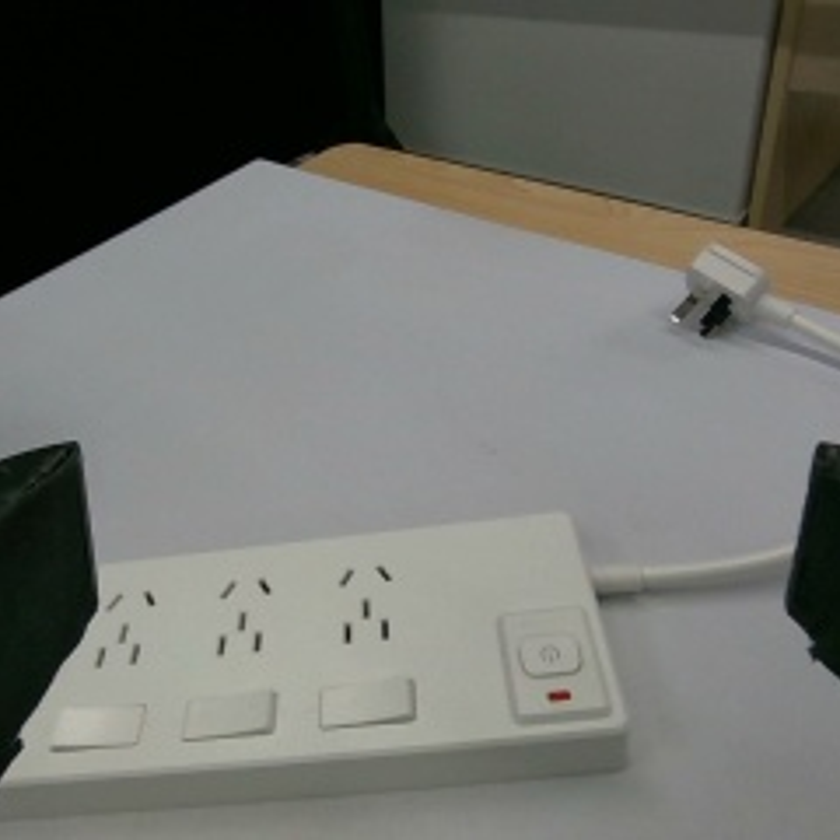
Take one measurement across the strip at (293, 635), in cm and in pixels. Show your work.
Real size ≈ 8.7 cm
Edges: (285, 546), (308, 793)
Apparent size = √((308 - 285)² + (793 - 546)²) = 248 px
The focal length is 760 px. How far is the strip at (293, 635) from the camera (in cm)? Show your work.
Distance = focal length × real size / apparent size = 760 × 8.7 / 248 = 26.7 cm
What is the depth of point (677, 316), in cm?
38.2
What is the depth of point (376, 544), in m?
0.283
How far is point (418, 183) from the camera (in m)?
0.605
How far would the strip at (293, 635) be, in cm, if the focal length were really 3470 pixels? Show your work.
Distance = focal length × real size / apparent size = 3470 × 8.7 / 248 = 121.7 cm
